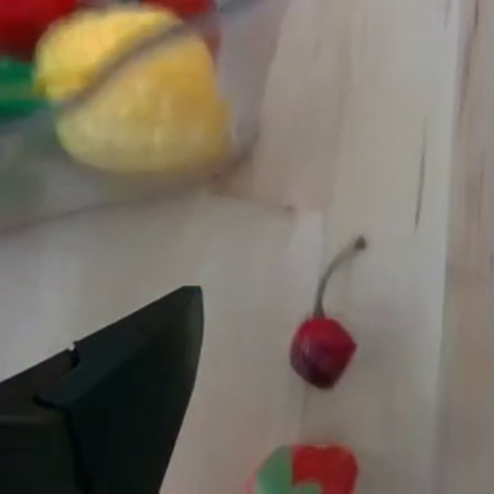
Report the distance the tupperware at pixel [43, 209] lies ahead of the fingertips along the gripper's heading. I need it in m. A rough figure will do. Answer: About 0.07 m
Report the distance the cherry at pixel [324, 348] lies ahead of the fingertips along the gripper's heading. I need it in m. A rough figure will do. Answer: About 0.03 m
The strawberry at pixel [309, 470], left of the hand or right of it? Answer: Left
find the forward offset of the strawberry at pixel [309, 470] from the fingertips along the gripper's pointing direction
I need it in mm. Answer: About 14 mm
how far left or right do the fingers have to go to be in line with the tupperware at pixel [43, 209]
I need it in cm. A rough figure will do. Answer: Left by 10 cm
